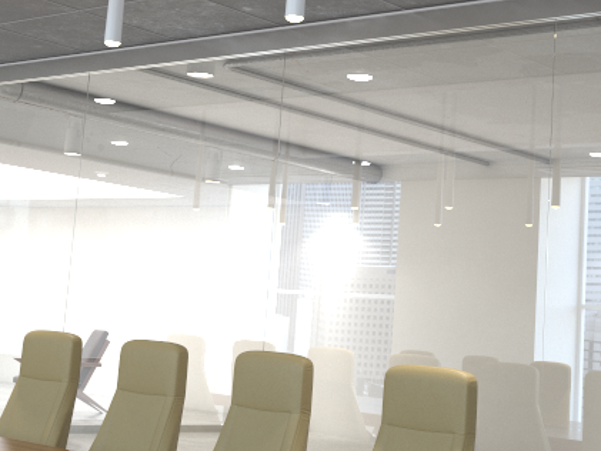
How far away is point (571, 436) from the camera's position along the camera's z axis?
6.81m

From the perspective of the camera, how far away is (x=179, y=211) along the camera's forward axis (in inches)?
349

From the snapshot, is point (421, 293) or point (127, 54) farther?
point (127, 54)

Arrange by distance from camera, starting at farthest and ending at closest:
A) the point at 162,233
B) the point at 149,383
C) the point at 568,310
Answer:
the point at 162,233 → the point at 568,310 → the point at 149,383

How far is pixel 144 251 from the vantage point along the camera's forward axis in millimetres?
9047

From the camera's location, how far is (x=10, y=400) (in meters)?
6.95

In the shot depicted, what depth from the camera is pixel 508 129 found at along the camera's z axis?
7.24 m

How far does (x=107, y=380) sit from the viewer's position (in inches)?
360

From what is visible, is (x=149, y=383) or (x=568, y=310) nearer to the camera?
(x=149, y=383)

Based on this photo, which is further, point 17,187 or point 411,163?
point 17,187

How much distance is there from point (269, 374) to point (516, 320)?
6.01 ft

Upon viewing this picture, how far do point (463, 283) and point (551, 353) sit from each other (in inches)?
26.5

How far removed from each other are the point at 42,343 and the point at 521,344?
2609mm

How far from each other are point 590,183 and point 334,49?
6.68 feet

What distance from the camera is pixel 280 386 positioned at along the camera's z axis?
578 cm

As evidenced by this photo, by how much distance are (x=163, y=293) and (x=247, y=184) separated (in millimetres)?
1038

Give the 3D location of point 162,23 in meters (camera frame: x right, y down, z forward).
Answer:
(-0.95, -1.38, 8.53)

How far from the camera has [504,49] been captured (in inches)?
288

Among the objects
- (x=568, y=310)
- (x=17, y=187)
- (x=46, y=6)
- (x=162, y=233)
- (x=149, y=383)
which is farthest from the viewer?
(x=17, y=187)

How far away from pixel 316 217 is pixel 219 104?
123cm

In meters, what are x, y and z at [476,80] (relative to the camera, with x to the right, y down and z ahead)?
(1.03, -0.85, 7.41)

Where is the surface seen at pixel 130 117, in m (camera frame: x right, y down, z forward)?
(-1.26, -0.80, 9.31)

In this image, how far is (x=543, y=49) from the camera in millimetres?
7142
